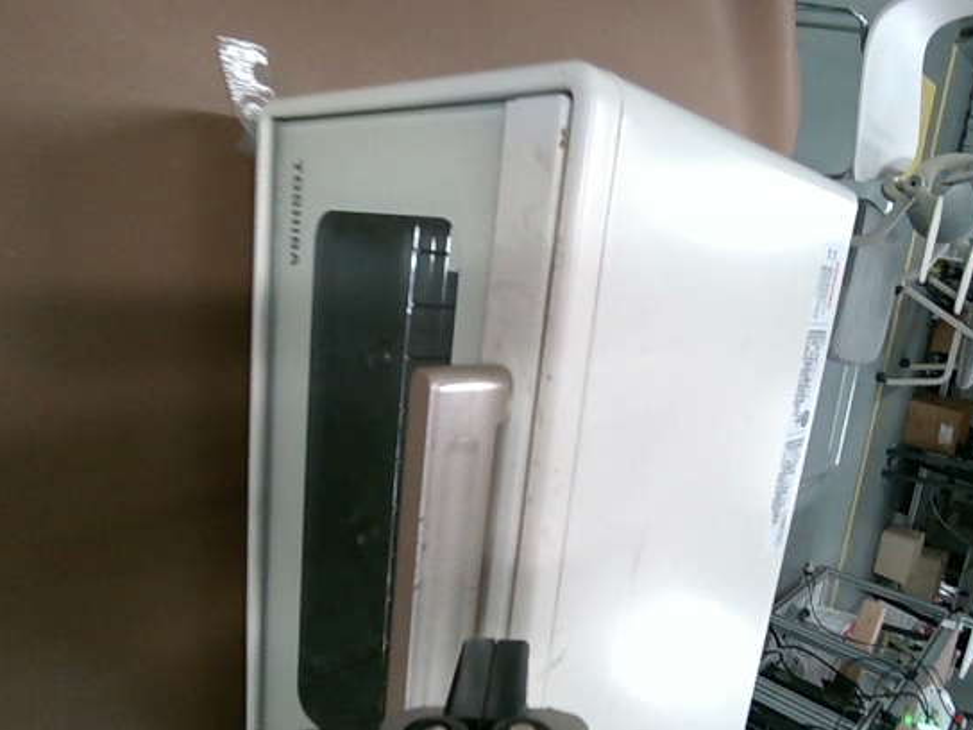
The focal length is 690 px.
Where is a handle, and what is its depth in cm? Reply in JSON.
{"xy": [458, 403], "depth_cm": 19.0}
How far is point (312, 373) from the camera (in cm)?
28.5
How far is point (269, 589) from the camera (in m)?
0.330
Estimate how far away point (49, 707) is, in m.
0.307
